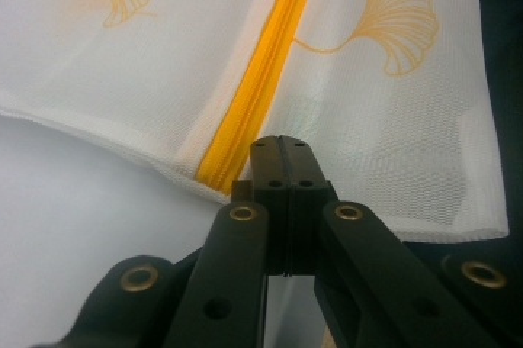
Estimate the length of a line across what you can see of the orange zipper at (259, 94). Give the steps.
Physical span ≈ 1.3 cm
Opposite edges: (240, 85), (270, 99)
Apparent span = sqrt((270 - 240)^2 + (99 - 85)^2) = 33 px
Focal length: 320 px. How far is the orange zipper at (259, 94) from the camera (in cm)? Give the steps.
Depth = focal length * physical span / apparent span = 320 * 1.3 / 33 = 12.6 cm
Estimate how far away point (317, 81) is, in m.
0.128
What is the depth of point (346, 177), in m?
0.100
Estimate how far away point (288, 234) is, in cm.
8.0
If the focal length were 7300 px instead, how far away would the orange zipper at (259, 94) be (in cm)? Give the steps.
Depth = focal length * physical span / apparent span = 7300 * 1.3 / 33 = 287.6 cm
